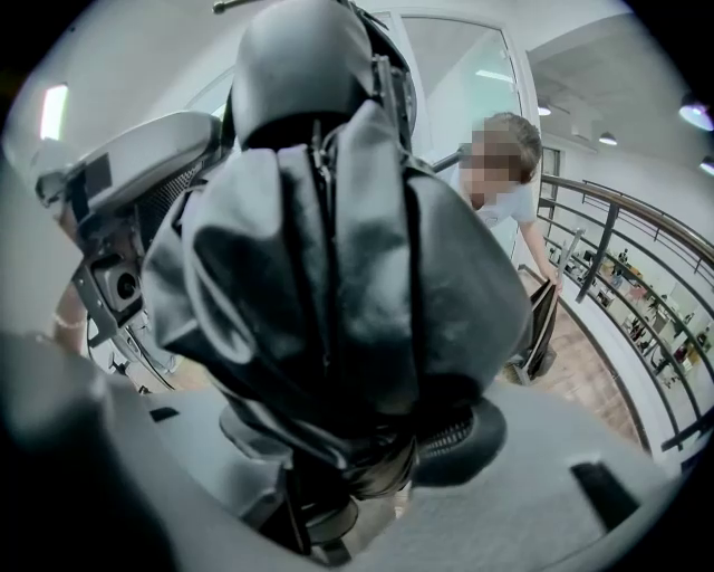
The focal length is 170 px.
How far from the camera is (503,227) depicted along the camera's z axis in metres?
1.347

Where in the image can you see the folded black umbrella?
[336, 247]
